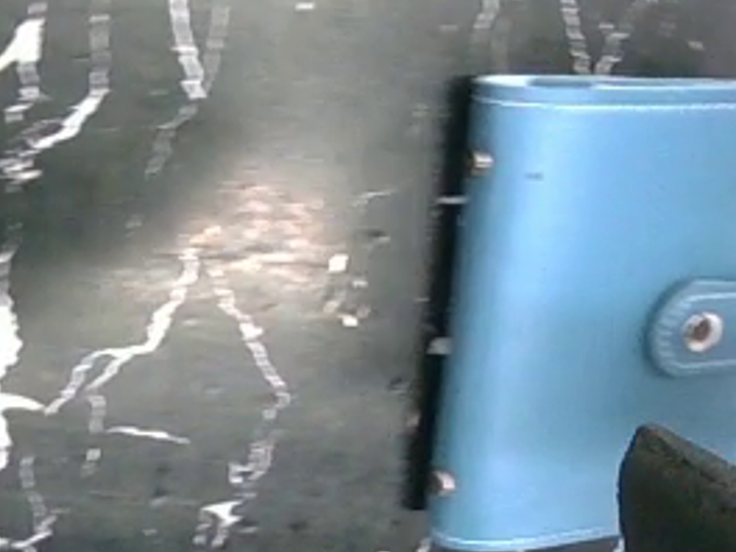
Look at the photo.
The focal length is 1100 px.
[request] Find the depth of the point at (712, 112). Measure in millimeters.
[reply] 225 mm.
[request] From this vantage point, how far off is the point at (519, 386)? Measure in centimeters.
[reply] About 23.0 cm.
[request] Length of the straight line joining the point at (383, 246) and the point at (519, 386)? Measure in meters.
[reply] I get 0.041 m.
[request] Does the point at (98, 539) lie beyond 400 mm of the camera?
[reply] No
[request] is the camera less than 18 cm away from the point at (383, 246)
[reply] No
